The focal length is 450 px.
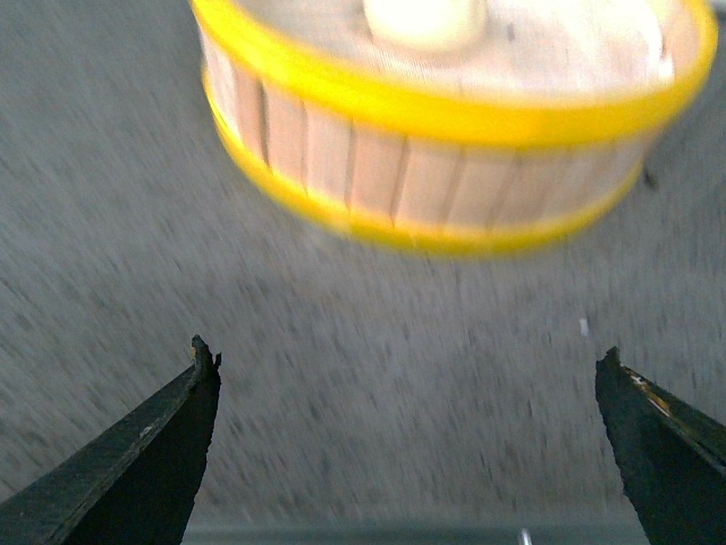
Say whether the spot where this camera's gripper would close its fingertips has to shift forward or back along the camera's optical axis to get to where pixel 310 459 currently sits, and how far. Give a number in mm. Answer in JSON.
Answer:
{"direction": "forward", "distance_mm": 30}

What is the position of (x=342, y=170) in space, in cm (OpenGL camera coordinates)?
(-0.7, 3.8, -15.9)

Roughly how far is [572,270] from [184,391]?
0.522 ft

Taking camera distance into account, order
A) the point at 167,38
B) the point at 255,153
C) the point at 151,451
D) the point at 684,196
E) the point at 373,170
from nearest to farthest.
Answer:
the point at 151,451 → the point at 373,170 → the point at 255,153 → the point at 684,196 → the point at 167,38

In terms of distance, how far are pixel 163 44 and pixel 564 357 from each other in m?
0.254

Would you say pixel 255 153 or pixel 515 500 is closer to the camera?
pixel 515 500

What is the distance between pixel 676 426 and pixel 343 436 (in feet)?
0.286

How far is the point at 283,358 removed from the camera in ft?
0.489

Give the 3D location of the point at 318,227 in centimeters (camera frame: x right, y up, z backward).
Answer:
(-1.8, 2.1, -18.3)

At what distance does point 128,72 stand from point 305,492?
0.220 meters

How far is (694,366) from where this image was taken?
0.166 metres

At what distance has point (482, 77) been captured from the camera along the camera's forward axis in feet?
0.700

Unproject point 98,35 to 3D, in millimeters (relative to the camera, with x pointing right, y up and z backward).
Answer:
(-144, 133, -245)

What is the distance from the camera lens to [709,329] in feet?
0.579

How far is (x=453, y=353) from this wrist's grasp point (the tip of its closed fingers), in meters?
0.060

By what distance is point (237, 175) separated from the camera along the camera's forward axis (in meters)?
0.195

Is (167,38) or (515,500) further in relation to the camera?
(167,38)

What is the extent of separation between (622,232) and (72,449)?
22.4cm

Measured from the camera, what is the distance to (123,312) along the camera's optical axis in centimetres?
15.1

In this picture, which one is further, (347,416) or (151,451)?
(347,416)

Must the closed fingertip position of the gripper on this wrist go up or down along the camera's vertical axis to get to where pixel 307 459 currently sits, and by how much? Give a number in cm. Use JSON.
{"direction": "down", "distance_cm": 3.1}

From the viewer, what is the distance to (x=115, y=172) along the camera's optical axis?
7.41 inches

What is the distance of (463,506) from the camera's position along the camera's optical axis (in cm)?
12.9

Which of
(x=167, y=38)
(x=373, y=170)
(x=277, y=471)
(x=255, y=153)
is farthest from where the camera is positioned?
(x=167, y=38)

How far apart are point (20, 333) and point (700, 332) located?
0.244m

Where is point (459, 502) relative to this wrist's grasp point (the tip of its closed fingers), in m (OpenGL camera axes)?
(0.019, -0.043, -0.028)

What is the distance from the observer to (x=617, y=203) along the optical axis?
0.702ft
